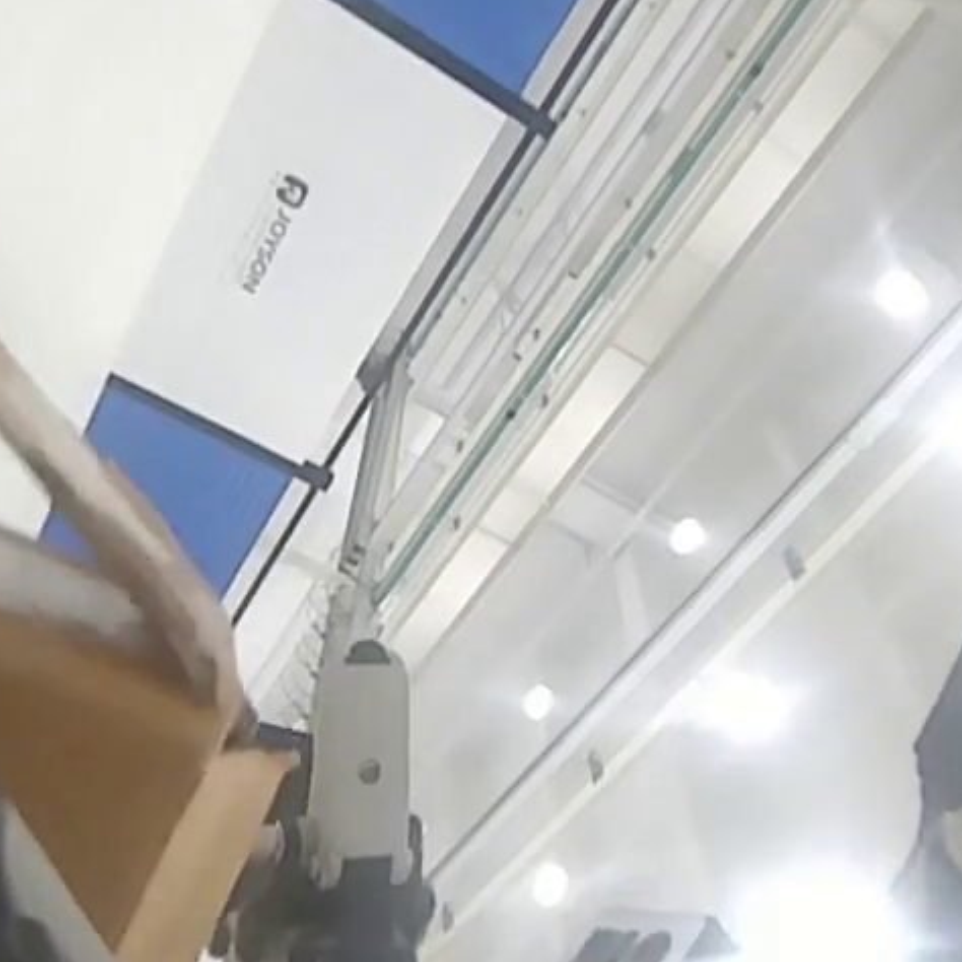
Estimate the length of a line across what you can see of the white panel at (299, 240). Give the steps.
True span ≈ 138.7 cm
Edges: (206, 417), (401, 49)
Span in the image = sqrt((401 - 206)^2 + (417 - 49)^2) = 416 px
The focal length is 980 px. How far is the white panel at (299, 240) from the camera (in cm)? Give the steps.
Distance = focal length * true span / span in the image = 980 * 138.7 / 416 = 326.7 cm
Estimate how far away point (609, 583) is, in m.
5.748
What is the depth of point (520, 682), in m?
6.106
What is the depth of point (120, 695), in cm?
12.6
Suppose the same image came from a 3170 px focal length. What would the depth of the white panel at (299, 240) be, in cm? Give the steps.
Distance = focal length * true span / span in the image = 3170 * 138.7 / 416 = 1056.9 cm
